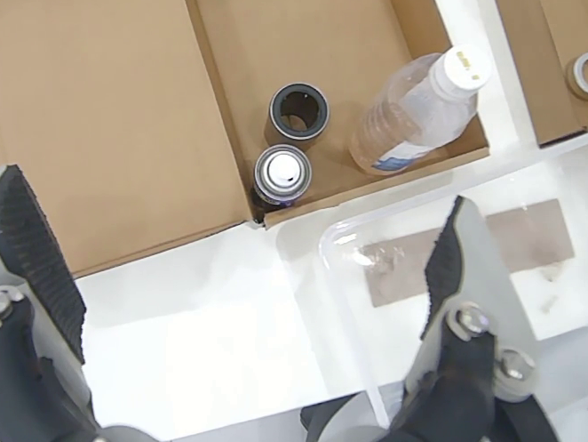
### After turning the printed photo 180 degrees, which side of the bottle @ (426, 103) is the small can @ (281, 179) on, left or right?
right

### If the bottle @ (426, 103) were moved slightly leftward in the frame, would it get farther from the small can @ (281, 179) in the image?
no

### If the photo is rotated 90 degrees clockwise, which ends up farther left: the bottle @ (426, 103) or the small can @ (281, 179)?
the small can

